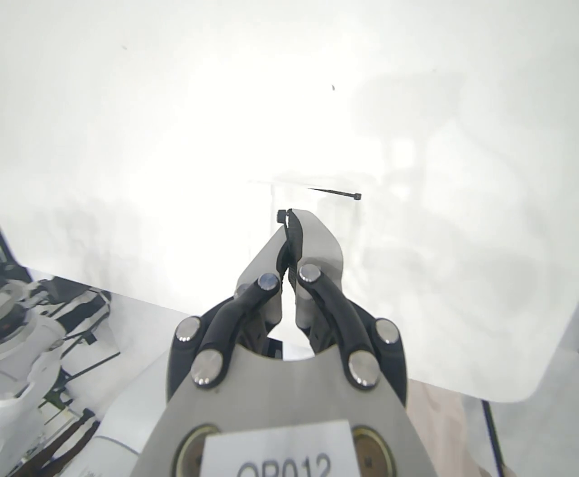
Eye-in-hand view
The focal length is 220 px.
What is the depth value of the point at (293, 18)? 16.2 centimeters.
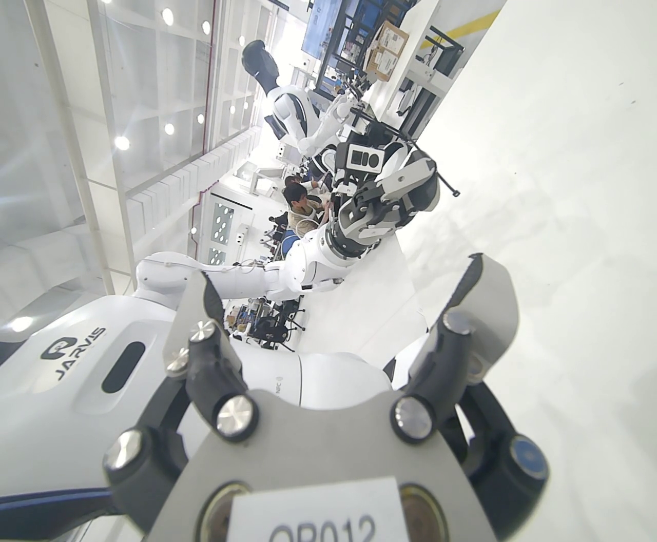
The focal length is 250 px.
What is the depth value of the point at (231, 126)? 550.6 centimeters.
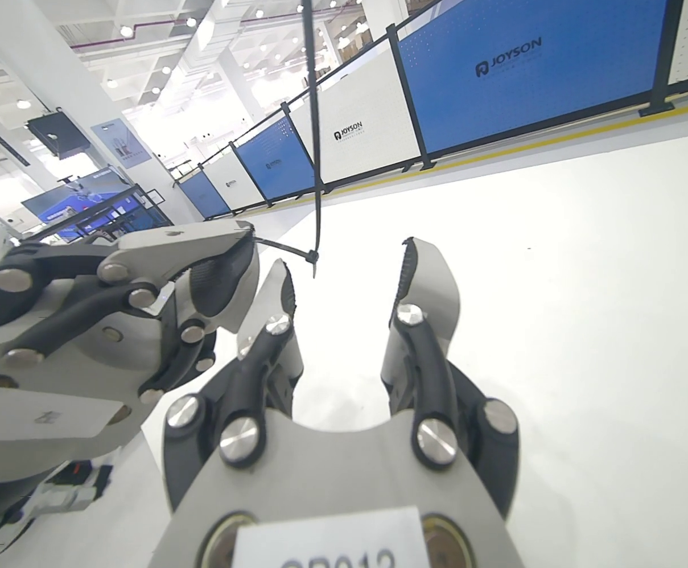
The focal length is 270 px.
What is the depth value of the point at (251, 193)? 381.6 centimeters.
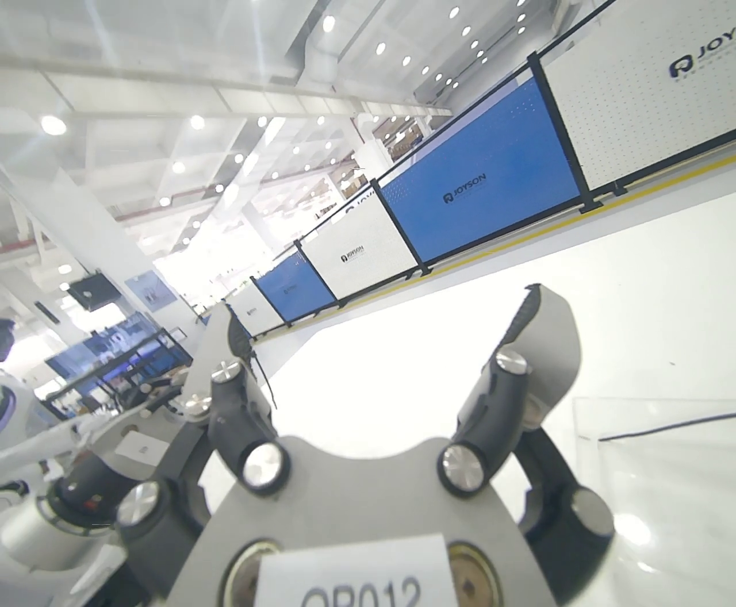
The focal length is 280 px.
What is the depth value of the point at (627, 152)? 160.0 centimeters.
